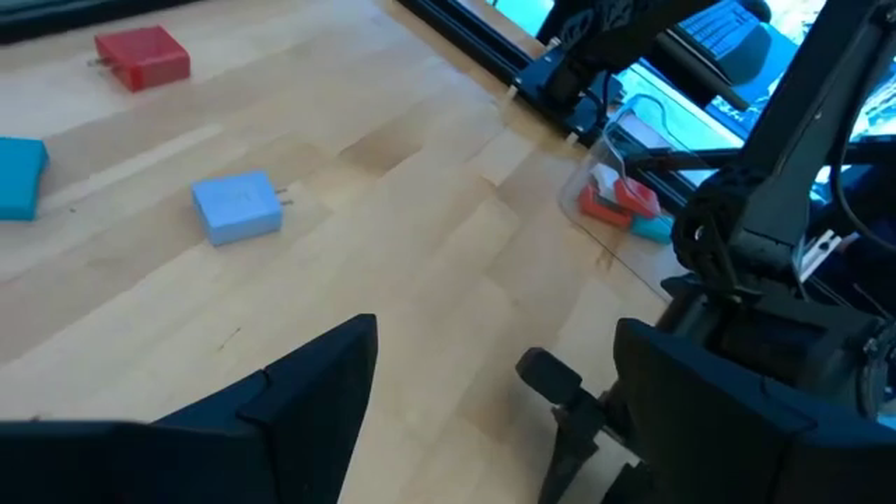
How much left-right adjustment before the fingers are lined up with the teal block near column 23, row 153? left 31.5 cm
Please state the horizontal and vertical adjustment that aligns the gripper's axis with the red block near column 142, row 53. left 28.3 cm, up 8.8 cm
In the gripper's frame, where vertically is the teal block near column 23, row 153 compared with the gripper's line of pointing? up 1.6 cm
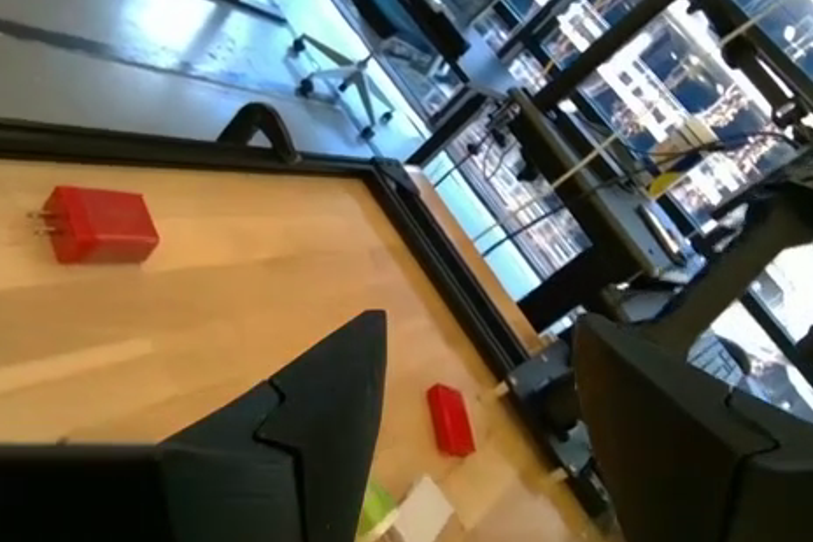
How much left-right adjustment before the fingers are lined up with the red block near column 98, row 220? left 22.2 cm
